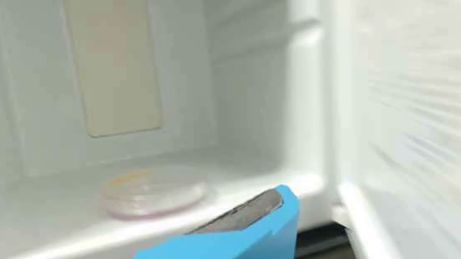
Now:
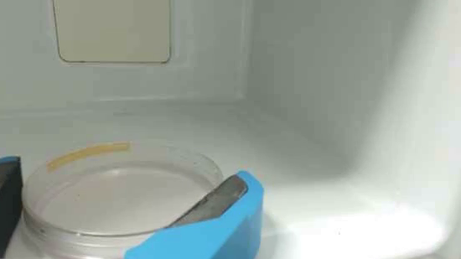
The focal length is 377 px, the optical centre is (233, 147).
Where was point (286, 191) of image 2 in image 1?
[237, 181]
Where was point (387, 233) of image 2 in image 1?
[291, 185]
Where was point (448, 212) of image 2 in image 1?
[321, 167]
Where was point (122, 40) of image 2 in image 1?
[124, 120]
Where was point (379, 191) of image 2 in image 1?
[291, 172]
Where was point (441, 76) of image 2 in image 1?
[300, 98]
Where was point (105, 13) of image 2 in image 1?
[111, 104]
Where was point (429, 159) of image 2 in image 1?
[307, 143]
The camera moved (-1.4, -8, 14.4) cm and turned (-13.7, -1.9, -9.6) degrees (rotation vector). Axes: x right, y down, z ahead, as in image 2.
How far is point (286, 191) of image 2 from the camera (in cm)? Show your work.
Match in image 1: (237, 181)
Lens distortion: small
With the camera's turn undone = (237, 181) rotated by (13.7, 1.9, 9.6) degrees = (251, 92)
Disparity in y = 92 - 191 = -99 px
Pixels from centre = 92 - 147 = -55 px
Depth = (focal length * move down - pixels from centre * move ahead) / disparity = (377 * (-8) - (-55) * 14.4) / (-99) = (-3016 - (-792)) / (-99) = -2224 / (-99) = 22.5 cm
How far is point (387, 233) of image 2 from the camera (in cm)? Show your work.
Match in image 1: (291, 185)
Lens distortion: small
With the camera's turn undone = (291, 185) rotated by (13.7, 1.9, 9.6) degrees = (304, 105)
Disparity in y = 105 - 233 = -128 px
Pixels from centre = 105 - 147 = -42 px
Depth = (focal length * move down - pixels from centre * move ahead) / disparity = (377 * (-8) - (-42) * 14.4) / (-128) = (-3016 - (-604.8)) / (-128) = -2411.2 / (-128) = 18.8 cm
